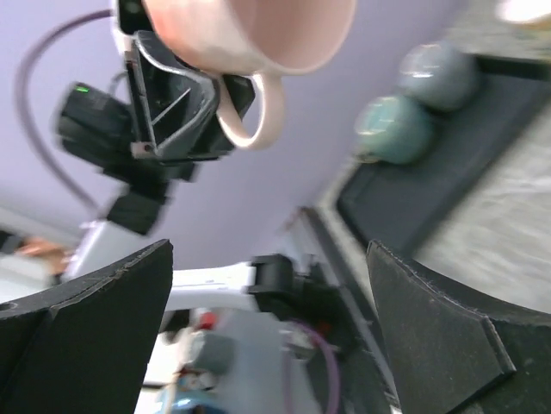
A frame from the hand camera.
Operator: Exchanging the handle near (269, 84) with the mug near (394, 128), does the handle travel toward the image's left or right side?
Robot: Right
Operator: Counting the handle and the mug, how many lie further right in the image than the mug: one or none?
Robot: None
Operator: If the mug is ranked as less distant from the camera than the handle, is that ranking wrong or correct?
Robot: Wrong
